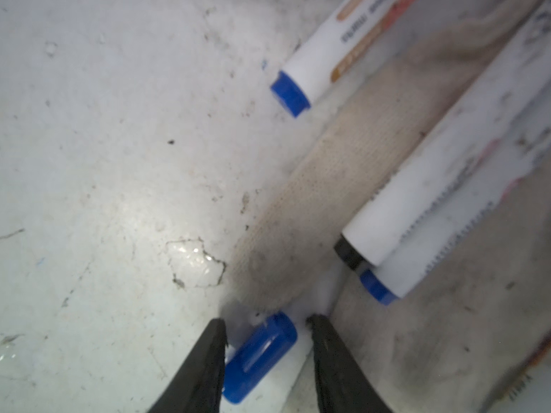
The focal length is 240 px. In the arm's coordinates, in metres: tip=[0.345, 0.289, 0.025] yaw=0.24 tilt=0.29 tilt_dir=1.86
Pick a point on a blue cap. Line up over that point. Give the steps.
Blue cap: at (258, 359)
Spot straight below the gripper: (263, 329)
Error right in the image ≈ -0.001 m
Error up in the image ≈ -0.006 m
Image right, in the arm's axes = (cos(yaw), sin(yaw)) = (cos(0.24), sin(0.24)) = (0.971, 0.238)
Image up, in the arm's axes = (-sin(yaw), cos(yaw)) = (-0.238, 0.971)
Move = error right * image right + error up * image up = -0.001 * (0.971, 0.238) + (-0.006) * (-0.238, 0.971) = (0.000, -0.006) m
Goal = tip + move = (0.345, 0.289) + (0.000, -0.006) = (0.345, 0.283) m
Length of the move = sqrt(0.000^2 + (-0.006)^2) = 0.006 m
Lined up already (within 0.02 m)? 0.006 < 0.02, so yes
